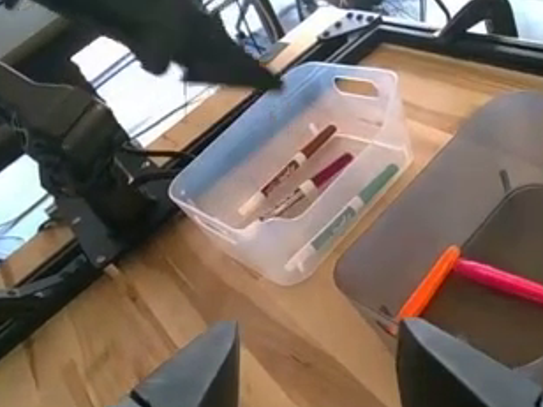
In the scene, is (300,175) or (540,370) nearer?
(540,370)

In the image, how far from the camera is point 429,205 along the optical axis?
397 mm

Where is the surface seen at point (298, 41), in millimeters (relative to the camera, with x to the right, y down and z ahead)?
(38, -221, 802)

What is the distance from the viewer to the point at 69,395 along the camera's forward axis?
507 millimetres

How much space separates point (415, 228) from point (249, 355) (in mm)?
165

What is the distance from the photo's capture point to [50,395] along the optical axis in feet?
1.700

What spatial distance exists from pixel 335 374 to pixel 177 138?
451 millimetres

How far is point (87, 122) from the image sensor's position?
550 millimetres

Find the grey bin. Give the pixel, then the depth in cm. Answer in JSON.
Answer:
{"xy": [542, 228], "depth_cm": 40.9}

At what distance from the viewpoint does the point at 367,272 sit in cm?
37.4

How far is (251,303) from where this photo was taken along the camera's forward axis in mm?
489

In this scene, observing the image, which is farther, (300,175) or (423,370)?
(300,175)

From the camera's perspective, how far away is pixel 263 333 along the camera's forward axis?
18.01 inches

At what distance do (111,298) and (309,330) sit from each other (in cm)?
24.0

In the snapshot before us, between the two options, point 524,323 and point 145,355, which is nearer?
point 524,323

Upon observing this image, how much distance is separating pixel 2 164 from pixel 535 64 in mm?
795

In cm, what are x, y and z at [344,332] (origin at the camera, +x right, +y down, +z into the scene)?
(5.5, 9.7, 42.3)

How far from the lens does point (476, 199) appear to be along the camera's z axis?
42.8cm
